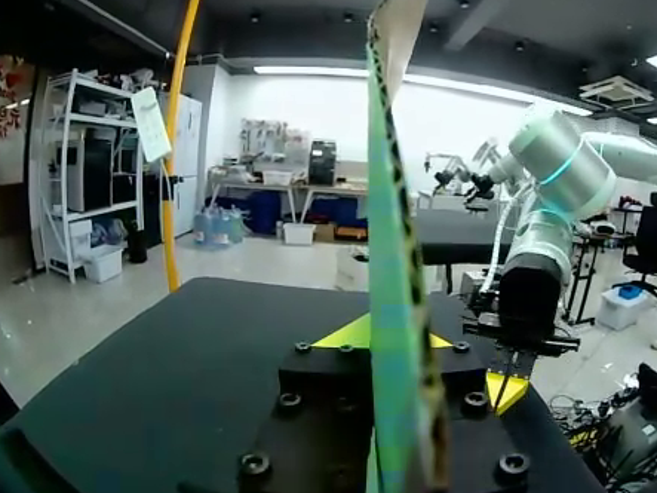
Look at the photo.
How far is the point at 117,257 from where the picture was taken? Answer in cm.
Close to 254.1 cm.
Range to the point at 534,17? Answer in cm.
Approximately 261.9 cm.
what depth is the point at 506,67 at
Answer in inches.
Looks like 146.6 in.
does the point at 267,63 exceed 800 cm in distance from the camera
Nope
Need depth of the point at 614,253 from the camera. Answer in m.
The camera is 3.593 m from the point at 614,253.
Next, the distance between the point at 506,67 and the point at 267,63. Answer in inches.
approx 151.8 in
